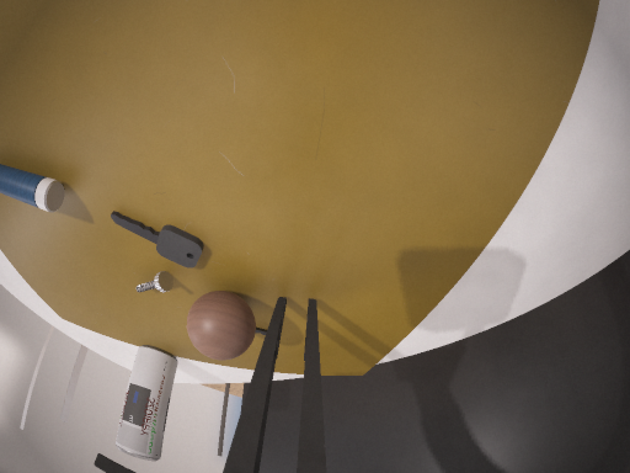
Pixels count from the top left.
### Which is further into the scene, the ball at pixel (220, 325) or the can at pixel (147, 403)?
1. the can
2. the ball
1

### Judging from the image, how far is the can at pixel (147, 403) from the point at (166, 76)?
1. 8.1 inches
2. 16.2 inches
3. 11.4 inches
3

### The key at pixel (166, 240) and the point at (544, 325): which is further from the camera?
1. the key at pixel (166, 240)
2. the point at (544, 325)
2

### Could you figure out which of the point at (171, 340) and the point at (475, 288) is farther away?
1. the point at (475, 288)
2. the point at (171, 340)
2

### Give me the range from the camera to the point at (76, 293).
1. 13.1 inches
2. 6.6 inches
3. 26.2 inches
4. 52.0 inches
2

